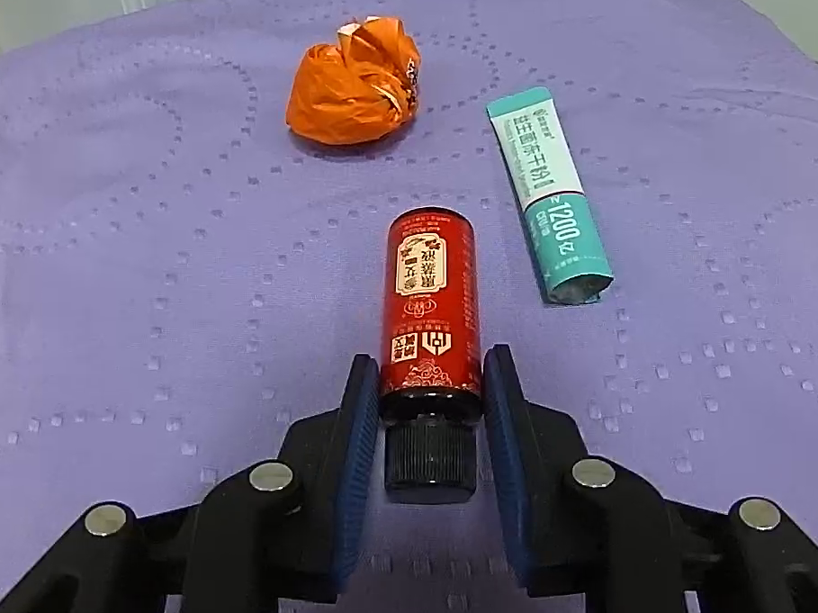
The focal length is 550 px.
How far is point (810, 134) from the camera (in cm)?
19.7
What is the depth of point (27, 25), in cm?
43.2
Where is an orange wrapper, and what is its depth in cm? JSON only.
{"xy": [355, 90], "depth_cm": 17.3}
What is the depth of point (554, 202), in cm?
15.7
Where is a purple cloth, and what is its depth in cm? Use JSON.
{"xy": [69, 276], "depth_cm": 15.7}
